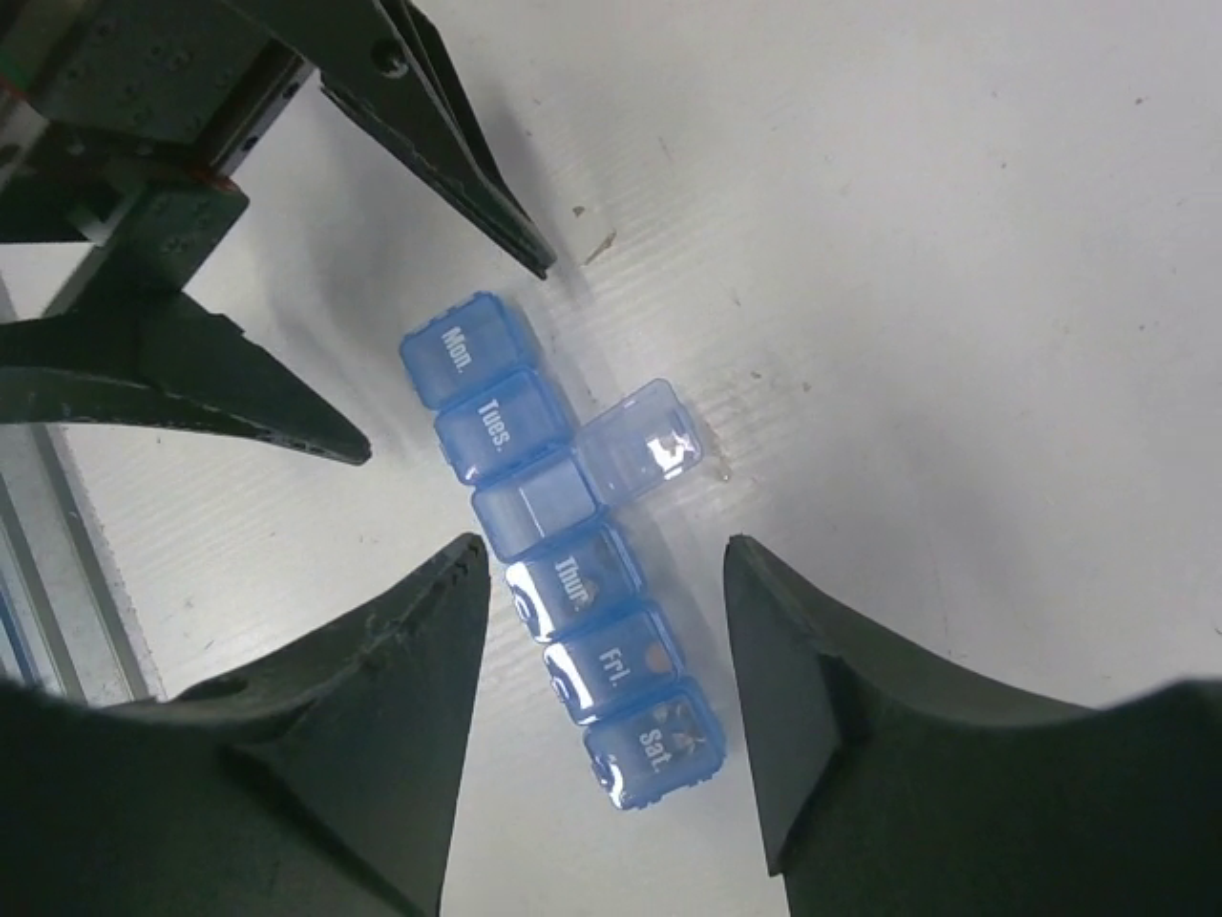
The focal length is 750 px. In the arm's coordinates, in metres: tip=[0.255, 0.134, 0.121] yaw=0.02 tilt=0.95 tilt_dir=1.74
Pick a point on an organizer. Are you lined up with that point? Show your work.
Organizer: at (548, 478)
Spot straight below the gripper: (674, 531)
Error right in the picture: about -0.039 m
Error up in the picture: about 0.018 m
Picture right, in the arm's axes = (cos(yaw), sin(yaw)) = (cos(0.02), sin(0.02)) = (1.000, 0.020)
Picture up, in the arm's axes = (-sin(yaw), cos(yaw)) = (-0.020, 1.000)
Move = error right * picture right + error up * picture up = -0.039 * (1.000, 0.020) + 0.018 * (-0.020, 1.000) = (-0.039, 0.017) m
Target = tip + move = (0.255, 0.134) + (-0.039, 0.017) = (0.216, 0.151) m
Length of the move = sqrt((-0.039)^2 + 0.017^2) = 0.043 m
Lined up (within 0.02 m)? 0.043 >= 0.02, so no
